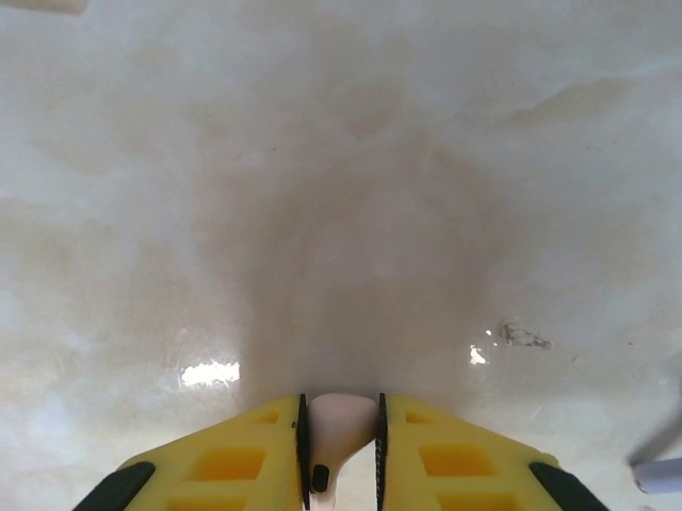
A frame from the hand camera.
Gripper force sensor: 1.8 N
What is the distance between the spot at pixel (534,25) and the small pale pink stemmed earbud at (337,426), measured point to point? Measure in mm. No need to be exact. Answer: 84 mm.
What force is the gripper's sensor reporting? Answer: The gripper's force sensor reads 1.8 N.
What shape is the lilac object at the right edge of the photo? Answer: The part in view looks like a cylinder.
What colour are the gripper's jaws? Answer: The gripper's jaws are mostly yellow, with black parts.
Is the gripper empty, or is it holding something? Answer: Holding something
Quick one: depth of the small pale pink stemmed earbud at (337,426)? Measure in mm. No need to be exact. Answer: 86 mm.
The spot at pixel (28,369) — depth? Measure in mm. No need to be exact. Answer: 96 mm.
I'd like the distance from the camera to the table at (320,160). Measure in mm. No need to be exact. Answer: 80 mm.
